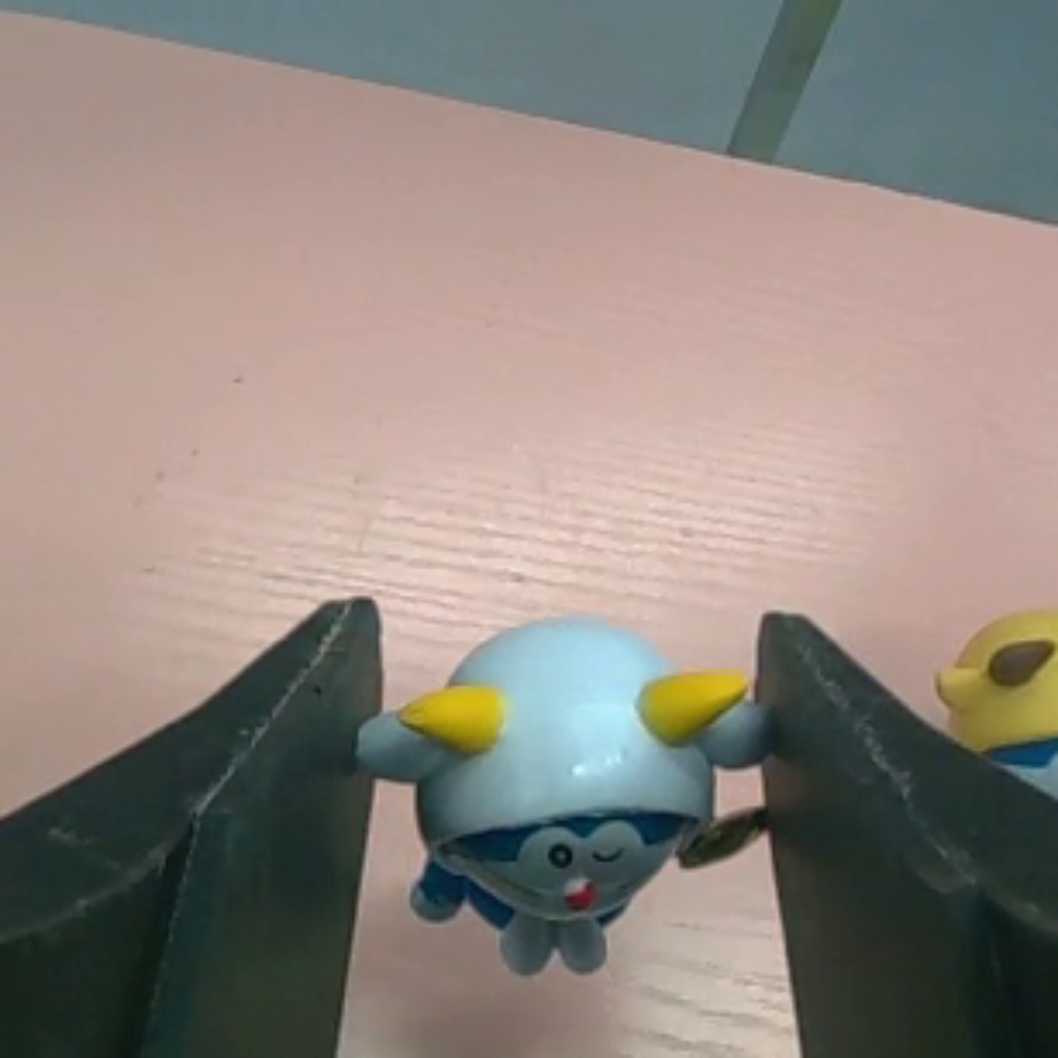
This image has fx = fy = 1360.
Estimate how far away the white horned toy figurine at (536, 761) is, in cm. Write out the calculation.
Real size: about 2.7 cm
Edges: (443, 689), (667, 861)
Size in pixels = sqrt((667 - 443)^2 + (861 - 689)^2) = 282 px
Distance from the camera = focal length * real size / size in pixels = 1360 * 2.7 / 282 = 13.0 cm
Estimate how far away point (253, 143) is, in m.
0.253
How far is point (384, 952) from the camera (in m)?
0.179
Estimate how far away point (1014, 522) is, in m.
0.237
